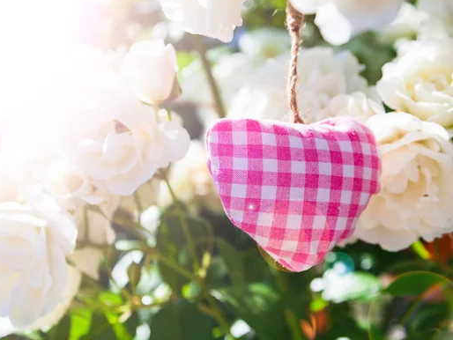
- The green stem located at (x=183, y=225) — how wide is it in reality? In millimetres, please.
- ~3 mm
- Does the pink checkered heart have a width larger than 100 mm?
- no
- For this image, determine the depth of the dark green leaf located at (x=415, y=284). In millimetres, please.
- ~494 mm
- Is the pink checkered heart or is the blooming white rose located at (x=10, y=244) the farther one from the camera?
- the blooming white rose
